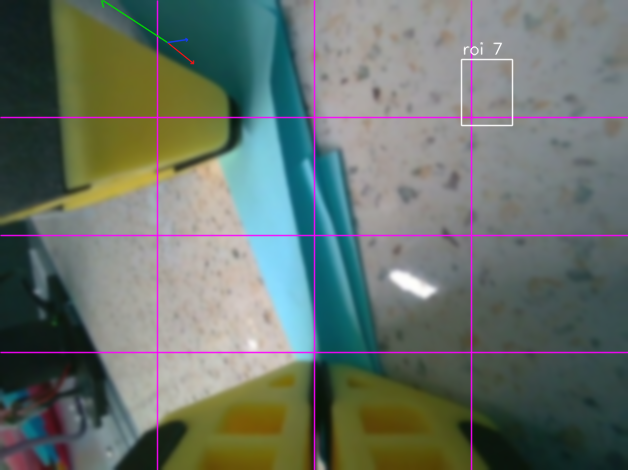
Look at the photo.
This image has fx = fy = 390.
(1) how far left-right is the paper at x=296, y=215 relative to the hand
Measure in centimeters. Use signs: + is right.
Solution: -0.6
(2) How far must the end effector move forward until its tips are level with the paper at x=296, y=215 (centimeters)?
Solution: 2.0
